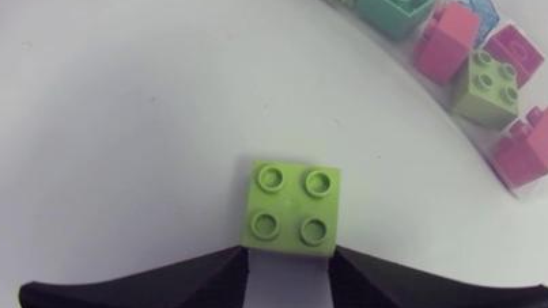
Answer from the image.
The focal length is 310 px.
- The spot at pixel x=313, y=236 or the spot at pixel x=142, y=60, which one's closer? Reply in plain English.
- I'd say the spot at pixel x=313, y=236.
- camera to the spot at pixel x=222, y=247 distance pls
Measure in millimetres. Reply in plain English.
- Its depth is about 117 millimeters.
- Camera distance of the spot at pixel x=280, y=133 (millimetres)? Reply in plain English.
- I'd estimate 136 millimeters.
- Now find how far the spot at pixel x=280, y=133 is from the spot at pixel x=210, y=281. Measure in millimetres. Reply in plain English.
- I'd say 83 millimeters.
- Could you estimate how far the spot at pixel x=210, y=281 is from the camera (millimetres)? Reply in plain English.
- It's 64 millimeters away.
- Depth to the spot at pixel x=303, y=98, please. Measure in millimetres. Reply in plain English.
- About 143 millimeters from the camera.
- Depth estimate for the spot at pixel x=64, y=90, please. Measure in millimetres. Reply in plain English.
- Roughly 152 millimeters from the viewpoint.
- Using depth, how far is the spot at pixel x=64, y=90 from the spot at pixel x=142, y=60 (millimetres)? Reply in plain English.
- Around 53 millimeters.
